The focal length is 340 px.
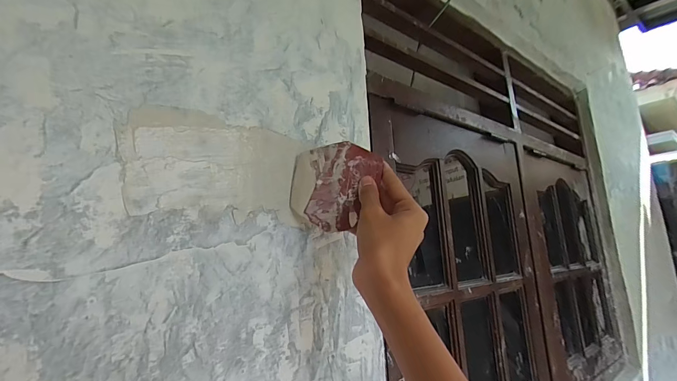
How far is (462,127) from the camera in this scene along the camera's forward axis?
69.4 centimetres

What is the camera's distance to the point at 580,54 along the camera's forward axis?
1111 millimetres

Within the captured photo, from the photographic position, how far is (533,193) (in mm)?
851

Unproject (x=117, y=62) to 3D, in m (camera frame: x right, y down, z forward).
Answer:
(-0.188, -0.109, 0.288)

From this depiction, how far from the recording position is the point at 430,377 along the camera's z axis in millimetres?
261

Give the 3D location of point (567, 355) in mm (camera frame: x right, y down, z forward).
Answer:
(548, 395, 811)

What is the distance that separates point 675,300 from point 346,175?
1769 mm

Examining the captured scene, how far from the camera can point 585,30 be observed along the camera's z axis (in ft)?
3.564

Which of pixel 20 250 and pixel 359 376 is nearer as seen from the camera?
pixel 20 250

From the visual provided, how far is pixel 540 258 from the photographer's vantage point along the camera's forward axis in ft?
2.594

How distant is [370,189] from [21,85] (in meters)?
0.292

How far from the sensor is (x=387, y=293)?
0.284 meters

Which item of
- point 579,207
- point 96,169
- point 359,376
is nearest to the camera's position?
point 96,169

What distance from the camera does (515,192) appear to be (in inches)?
30.59

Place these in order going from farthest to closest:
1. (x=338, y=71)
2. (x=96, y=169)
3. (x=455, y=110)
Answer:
(x=455, y=110)
(x=338, y=71)
(x=96, y=169)

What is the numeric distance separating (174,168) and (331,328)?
235 mm

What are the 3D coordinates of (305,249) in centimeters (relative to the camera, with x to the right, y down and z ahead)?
(-3.7, 6.5, 37.4)

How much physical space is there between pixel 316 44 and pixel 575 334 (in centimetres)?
93.9

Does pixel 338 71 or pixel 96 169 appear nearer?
pixel 96 169

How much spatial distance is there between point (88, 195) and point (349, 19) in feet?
1.248

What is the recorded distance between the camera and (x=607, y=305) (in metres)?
1.040

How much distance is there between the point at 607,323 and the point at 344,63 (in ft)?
3.712

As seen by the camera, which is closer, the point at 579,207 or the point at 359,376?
the point at 359,376
